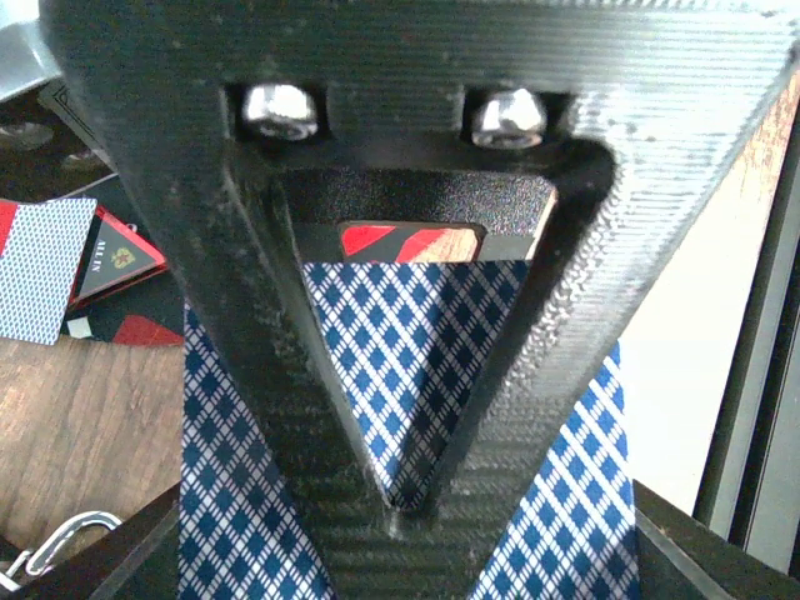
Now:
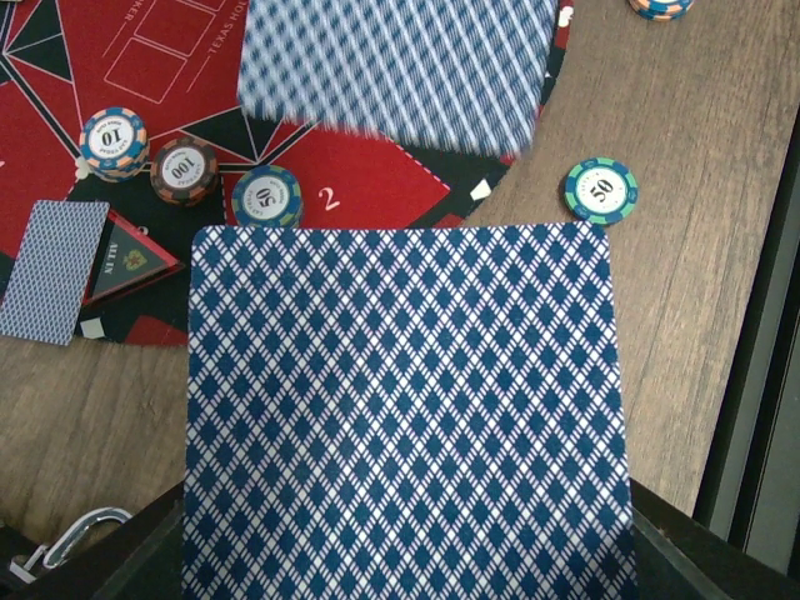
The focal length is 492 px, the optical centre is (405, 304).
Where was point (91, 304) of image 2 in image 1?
[78, 303]
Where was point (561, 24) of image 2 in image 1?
hidden
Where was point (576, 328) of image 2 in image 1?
moved
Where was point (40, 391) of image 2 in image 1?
[25, 392]
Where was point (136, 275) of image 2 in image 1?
[125, 273]
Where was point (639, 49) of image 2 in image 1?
hidden
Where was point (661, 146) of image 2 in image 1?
hidden
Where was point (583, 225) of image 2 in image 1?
moved
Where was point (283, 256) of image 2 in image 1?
moved
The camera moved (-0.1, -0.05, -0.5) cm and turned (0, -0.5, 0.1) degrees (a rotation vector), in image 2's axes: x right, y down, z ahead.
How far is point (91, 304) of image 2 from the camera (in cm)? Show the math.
Same point in image 1: (78, 303)
Lens distortion: small
Without the rotation = (78, 303) rotated by (0, 0.5, -0.1) degrees = (84, 304)
Disparity in x = 84 - 91 = -7 px, too small to triangulate
Depth: about 28.2 cm
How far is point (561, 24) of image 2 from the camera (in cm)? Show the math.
Same point in image 1: hidden, so can't triangulate
Depth: about 30.0 cm
